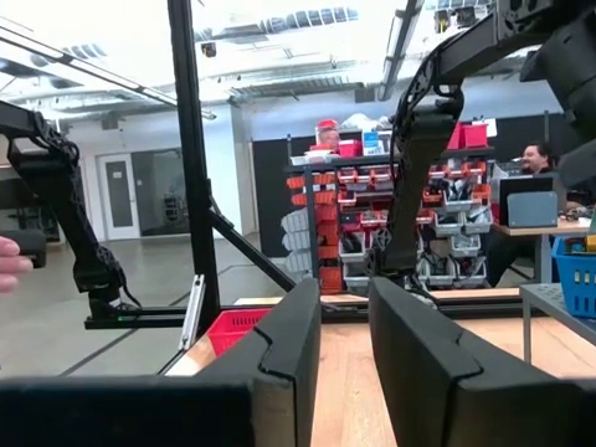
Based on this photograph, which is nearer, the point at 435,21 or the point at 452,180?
the point at 452,180

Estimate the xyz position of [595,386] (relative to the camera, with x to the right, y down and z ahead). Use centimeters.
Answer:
(2.6, 1.4, 3.5)

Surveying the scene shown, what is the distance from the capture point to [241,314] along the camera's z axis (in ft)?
2.252

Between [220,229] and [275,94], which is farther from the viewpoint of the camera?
[275,94]

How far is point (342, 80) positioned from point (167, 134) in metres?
2.156

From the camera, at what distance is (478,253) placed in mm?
2290

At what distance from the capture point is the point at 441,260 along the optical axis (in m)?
2.427

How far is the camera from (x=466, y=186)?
2.276 metres

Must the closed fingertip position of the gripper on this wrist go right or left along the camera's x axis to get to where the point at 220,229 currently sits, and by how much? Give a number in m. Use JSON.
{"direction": "left", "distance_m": 0.162}

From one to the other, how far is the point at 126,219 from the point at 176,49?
4.604m

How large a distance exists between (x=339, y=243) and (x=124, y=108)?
138.29 inches

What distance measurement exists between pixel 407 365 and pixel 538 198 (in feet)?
7.760

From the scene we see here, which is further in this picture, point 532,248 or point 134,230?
point 134,230

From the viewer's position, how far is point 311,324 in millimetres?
77

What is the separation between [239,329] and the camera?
0.671 meters

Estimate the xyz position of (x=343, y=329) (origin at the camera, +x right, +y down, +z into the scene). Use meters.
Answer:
(0.084, 0.196, 0.744)

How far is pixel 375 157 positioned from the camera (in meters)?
2.418

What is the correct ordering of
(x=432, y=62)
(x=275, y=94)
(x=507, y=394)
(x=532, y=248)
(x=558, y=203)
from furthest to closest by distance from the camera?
(x=275, y=94), (x=532, y=248), (x=558, y=203), (x=432, y=62), (x=507, y=394)

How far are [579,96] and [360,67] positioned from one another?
178.90 inches

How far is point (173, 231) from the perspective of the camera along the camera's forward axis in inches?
194.55

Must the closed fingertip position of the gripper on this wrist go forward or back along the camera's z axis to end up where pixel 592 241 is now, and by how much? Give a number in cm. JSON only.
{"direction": "forward", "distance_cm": 27.0}

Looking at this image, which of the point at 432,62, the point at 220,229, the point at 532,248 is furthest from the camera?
the point at 532,248

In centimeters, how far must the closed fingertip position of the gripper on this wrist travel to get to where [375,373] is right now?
50.6

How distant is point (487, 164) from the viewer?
226.8cm

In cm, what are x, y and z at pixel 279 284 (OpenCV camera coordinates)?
(-3.5, 12.0, 79.0)

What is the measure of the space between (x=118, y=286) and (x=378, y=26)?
11.408ft

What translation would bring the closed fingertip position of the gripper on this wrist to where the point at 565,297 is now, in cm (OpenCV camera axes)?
(23.9, 5.1, 26.3)
